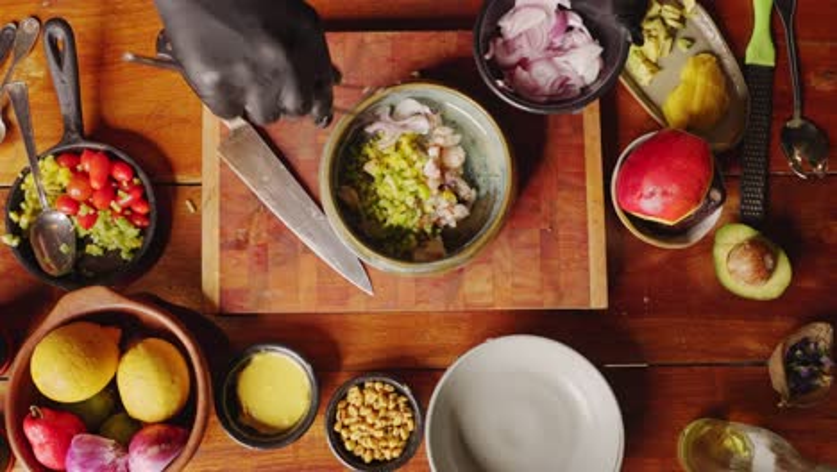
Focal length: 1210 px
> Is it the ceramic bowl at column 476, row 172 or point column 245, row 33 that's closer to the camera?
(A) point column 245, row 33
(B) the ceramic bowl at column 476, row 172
(A) point column 245, row 33
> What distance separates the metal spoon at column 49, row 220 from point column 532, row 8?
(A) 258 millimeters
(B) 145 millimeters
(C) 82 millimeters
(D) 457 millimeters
(D) 457 millimeters
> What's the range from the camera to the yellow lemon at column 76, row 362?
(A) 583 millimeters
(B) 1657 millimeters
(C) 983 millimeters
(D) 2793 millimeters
(C) 983 millimeters
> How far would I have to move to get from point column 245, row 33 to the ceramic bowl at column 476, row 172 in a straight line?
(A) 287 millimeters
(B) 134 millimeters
(A) 287 millimeters
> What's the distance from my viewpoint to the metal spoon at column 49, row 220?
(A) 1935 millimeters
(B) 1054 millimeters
(B) 1054 millimeters
